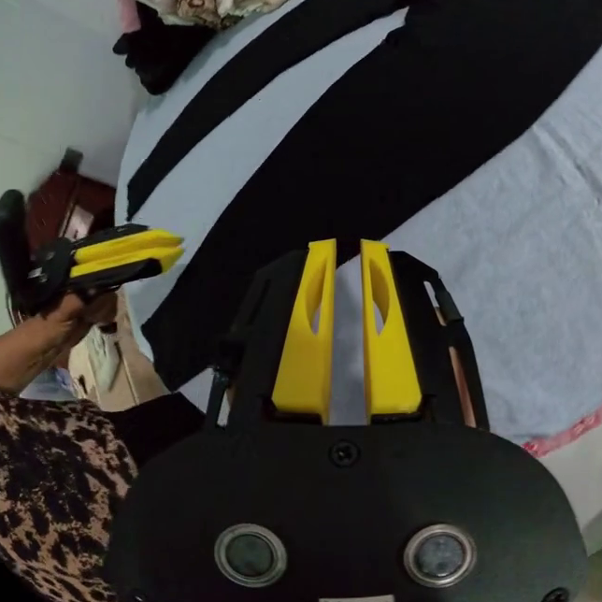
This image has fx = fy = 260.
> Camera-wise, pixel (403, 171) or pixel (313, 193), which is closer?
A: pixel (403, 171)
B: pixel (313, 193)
A: pixel (403, 171)
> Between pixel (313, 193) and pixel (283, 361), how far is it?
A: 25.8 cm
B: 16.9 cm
A: 25.8 cm
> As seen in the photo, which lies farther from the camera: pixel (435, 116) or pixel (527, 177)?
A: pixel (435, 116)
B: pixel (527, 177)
A: pixel (435, 116)
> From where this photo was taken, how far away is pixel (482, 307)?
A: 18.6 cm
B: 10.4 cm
A: 18.6 cm
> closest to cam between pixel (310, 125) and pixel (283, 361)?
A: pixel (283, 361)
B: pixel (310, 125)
A: pixel (283, 361)
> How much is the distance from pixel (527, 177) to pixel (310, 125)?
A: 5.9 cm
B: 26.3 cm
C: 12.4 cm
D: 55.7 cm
B: 26.3 cm
